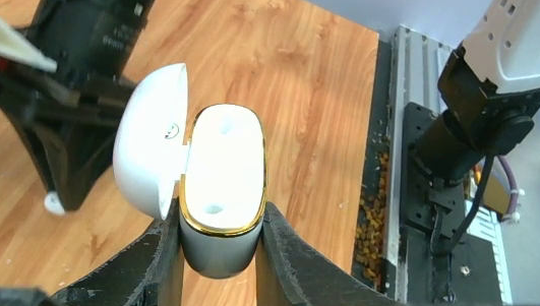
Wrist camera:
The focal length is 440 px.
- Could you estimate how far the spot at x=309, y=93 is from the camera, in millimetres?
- 538 millimetres.
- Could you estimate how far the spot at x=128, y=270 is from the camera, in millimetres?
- 85 millimetres.
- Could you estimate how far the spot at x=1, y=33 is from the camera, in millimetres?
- 178 millimetres.
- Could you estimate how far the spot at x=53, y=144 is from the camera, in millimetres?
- 241 millimetres.
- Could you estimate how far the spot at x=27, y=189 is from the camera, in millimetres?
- 327 millimetres.
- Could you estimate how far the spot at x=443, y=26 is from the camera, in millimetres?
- 733 millimetres.
